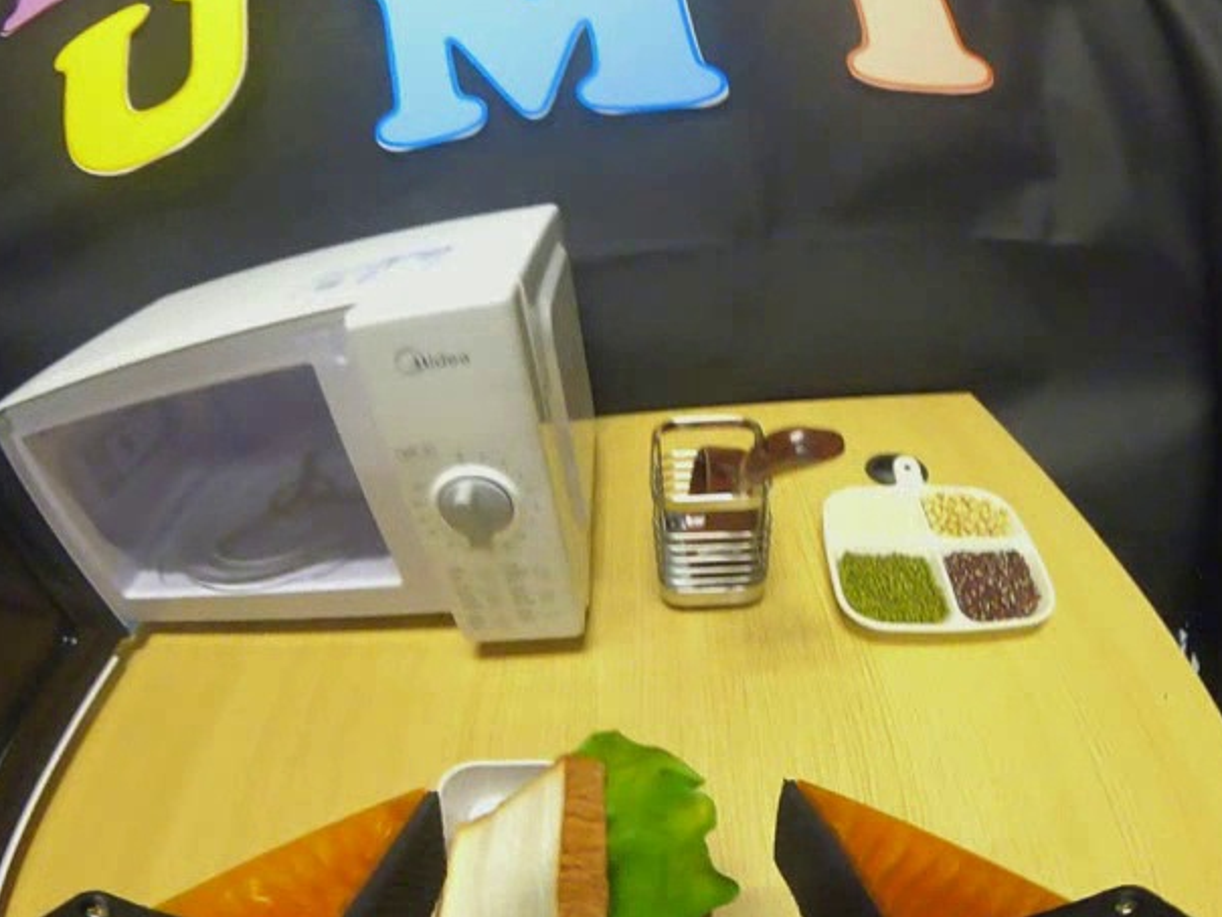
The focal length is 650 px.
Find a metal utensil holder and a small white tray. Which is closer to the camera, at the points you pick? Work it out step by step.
Metal utensil holder: pixel (715, 527), depth ≈ 38.4 cm
Small white tray: pixel (868, 517), depth ≈ 45.4 cm
Compare the depths: 38.4 < 45.4
Closer to the camera: metal utensil holder
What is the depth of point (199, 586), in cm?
45.5
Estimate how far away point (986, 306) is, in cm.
56.1
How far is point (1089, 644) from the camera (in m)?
0.331
